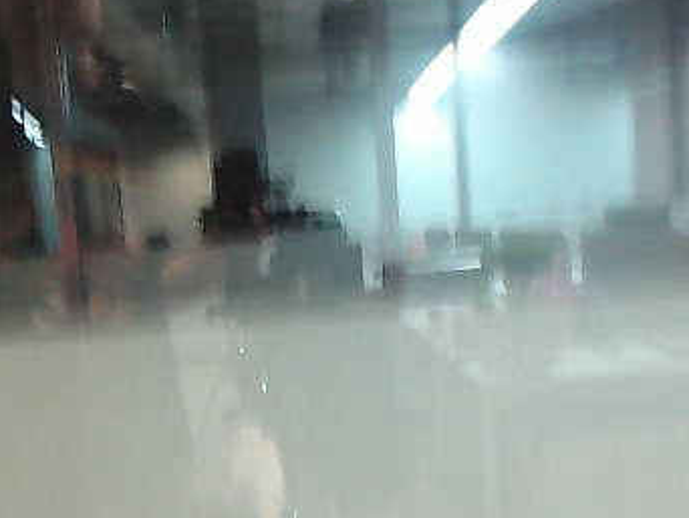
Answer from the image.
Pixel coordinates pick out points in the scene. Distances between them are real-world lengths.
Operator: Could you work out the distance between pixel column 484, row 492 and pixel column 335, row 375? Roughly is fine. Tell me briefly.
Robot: Estimated: 8 centimeters.
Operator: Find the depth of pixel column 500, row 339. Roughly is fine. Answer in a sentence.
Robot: The camera is 42 centimeters from pixel column 500, row 339.
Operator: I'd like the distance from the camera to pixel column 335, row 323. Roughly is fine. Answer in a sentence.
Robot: The depth is 42 centimeters.
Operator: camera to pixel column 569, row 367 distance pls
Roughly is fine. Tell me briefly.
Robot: Depth: 42 centimeters.
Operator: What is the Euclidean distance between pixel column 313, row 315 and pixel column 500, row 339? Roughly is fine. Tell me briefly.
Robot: Roughly 8 centimeters.
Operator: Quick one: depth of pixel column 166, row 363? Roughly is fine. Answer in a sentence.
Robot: Its depth is about 41 centimeters.
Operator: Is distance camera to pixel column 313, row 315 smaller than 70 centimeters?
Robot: yes
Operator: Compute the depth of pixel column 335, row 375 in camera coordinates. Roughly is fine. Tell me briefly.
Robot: Approximately 41 centimeters.
